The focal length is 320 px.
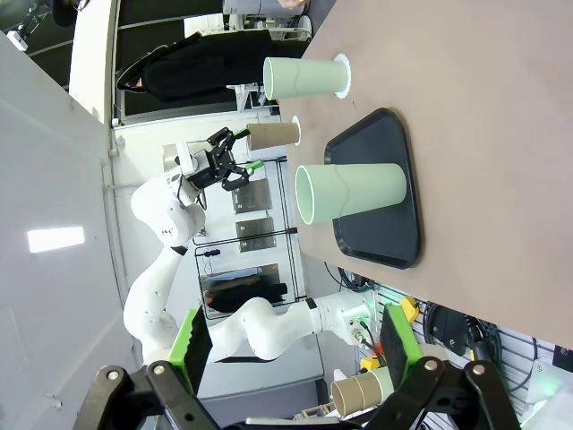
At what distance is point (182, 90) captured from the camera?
2.291 m

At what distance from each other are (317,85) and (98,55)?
14.055ft

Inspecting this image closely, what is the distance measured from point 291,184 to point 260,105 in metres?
1.072

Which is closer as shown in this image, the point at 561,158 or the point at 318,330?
the point at 561,158

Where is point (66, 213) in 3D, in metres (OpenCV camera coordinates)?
(-2.107, -0.085, 2.593)

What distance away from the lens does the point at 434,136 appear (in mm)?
398

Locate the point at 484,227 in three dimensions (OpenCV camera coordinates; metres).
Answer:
(0.230, 0.006, 0.336)

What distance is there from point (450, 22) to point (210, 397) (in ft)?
16.832

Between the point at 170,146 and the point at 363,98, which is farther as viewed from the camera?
the point at 170,146

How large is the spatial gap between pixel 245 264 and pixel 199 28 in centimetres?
280.1

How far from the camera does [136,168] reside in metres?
3.997

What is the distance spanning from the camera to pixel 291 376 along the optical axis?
4.565 metres

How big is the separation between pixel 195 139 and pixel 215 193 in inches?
31.81

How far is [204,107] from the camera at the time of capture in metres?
4.290

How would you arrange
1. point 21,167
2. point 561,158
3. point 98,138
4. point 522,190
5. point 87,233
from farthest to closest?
1. point 98,138
2. point 87,233
3. point 21,167
4. point 522,190
5. point 561,158

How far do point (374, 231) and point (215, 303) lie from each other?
11.199 ft

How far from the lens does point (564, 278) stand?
227 mm

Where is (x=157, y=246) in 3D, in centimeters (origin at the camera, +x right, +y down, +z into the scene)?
(-172.3, 31.6, 402.6)

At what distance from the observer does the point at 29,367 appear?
1564mm

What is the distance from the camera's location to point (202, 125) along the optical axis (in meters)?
4.180

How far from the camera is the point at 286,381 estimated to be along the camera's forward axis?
14.929ft

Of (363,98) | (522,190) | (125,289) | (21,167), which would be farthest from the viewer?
(125,289)
